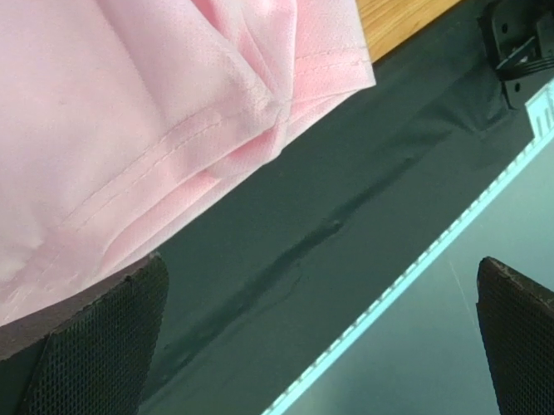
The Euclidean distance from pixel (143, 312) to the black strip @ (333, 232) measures 161 mm.
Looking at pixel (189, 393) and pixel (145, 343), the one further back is pixel (189, 393).
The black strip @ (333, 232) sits 280 mm from the camera.
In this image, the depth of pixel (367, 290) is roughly 302 mm.
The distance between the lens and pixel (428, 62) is 295 mm.
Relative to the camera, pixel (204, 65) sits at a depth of 226 mm.
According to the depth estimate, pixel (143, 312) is 132 mm from the camera.
